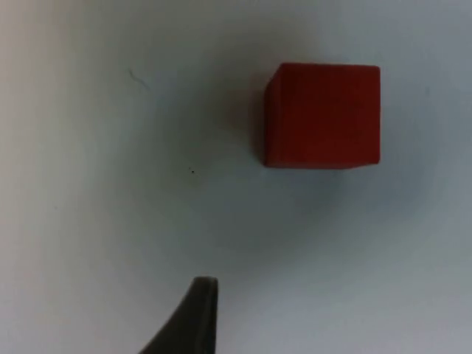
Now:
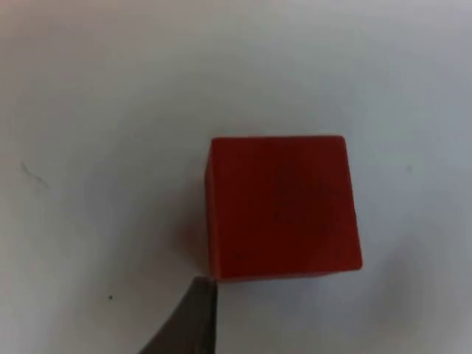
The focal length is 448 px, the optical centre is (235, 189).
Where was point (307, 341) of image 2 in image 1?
[332, 216]
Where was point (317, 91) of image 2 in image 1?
[363, 20]
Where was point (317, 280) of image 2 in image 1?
[344, 174]
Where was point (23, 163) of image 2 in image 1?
[129, 68]
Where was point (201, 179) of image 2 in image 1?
[263, 91]
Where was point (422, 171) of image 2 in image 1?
[438, 95]
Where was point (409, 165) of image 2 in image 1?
[429, 89]
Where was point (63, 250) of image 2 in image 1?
[160, 137]
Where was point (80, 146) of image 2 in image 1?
[171, 57]
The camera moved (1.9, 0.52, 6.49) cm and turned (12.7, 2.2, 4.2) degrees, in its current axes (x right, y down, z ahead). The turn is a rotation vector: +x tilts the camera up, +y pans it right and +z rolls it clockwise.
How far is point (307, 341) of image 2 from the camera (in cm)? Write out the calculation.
Same point in image 1: (332, 216)
Lens distortion: small
With the camera's turn undone = (332, 216) rotated by (-12.7, -2.2, -4.2) degrees = (323, 311)
Parallax in y = 311 - 341 = -30 px
Pixels from centre = 311 - 189 = 122 px
Depth = (focal length * move down - pixels from centre * move ahead) / parallax = (448 * 0.52 - 122 * 6.49) / (-30) = (232.96 - 791.78) / (-30) = -558.82 / (-30) = 18.6 cm
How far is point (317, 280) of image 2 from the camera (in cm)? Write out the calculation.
Same point in image 1: (344, 174)
Lens distortion: small
With the camera's turn undone = (344, 174) rotated by (-12.7, -2.2, -4.2) degrees = (330, 266)
Parallax in y = 266 - 280 = -14 px
Pixels from centre = 266 - 189 = 77 px
Depth = (focal length * move down - pixels from centre * move ahead) / parallax = (448 * 0.52 - 77 * 6.49) / (-14) = (232.96 - 499.73) / (-14) = -266.77 / (-14) = 19.1 cm
